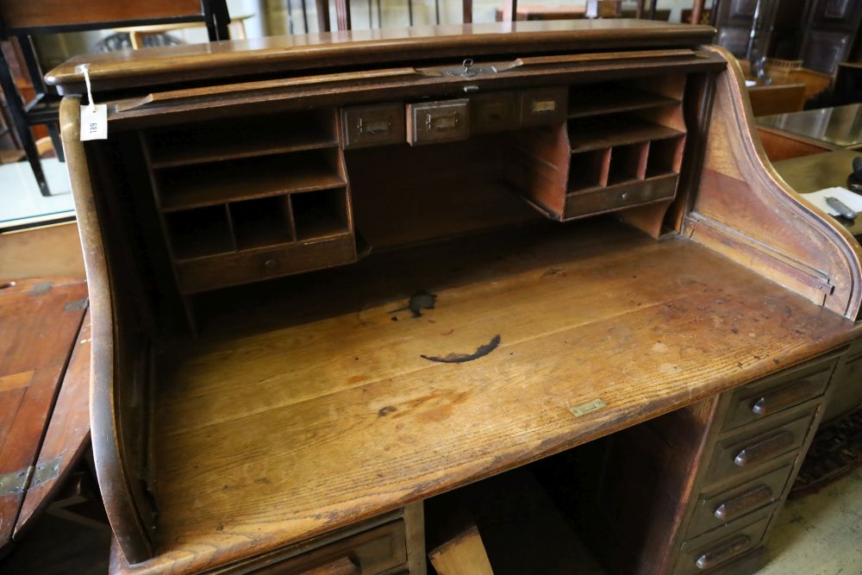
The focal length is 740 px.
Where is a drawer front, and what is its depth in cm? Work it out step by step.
Pixel: (265, 264)
Endpoints: (178, 279), (354, 248)
Apparent size = √((354 - 178)² + (279 - 248)²) = 179 px
Physical size ≈ 35.0 cm
Distance = focal length · physical size / apparent size = 740 · 35.0 / 179 = 144.7 cm
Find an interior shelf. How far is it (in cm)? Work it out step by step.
Pixel: (240, 138)
Endpoints: (149, 150), (334, 129)
Apparent size = √((334 - 149)² + (150 - 129)²) = 186 px
Physical size ≈ 36.1 cm
Distance = focal length · physical size / apparent size = 740 · 36.1 / 186 = 143.6 cm
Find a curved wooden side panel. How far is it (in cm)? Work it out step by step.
Pixel: (104, 353)
Endpoints: (70, 97), (128, 559)
Apparent size = √((128 - 70)² + (559 - 97)²) = 466 px
Physical size ≈ 69.0 cm
Distance = focal length · physical size / apparent size = 740 · 69.0 / 466 = 109.6 cm
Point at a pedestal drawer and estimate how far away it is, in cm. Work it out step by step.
Pixel: (759, 444)
Endpoints: (706, 476), (819, 405)
Apparent size = √((819 - 706)² + (476 - 405)²) = 133 px
Physical size ≈ 29.9 cm
Distance = focal length · physical size / apparent size = 740 · 29.9 / 133 = 166.4 cm
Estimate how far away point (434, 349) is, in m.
1.471
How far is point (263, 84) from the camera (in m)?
1.296
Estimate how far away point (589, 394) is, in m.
1.339
